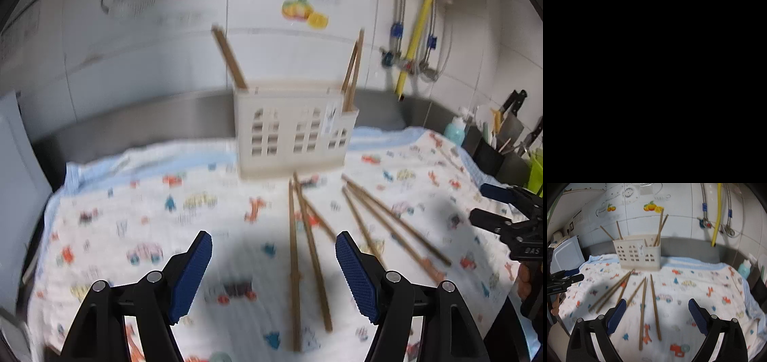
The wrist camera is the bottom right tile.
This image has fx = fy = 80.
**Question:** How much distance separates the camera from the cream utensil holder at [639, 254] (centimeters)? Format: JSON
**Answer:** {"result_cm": 31.0}

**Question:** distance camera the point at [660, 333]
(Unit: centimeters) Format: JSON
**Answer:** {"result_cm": 16.7}

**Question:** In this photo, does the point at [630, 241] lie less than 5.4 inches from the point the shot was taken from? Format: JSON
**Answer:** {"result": false}

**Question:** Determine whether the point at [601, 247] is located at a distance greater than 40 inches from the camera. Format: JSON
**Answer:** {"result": false}

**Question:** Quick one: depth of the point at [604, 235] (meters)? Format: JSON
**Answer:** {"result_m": 0.424}

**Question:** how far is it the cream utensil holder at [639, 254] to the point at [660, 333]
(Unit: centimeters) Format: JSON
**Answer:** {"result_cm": 27.1}

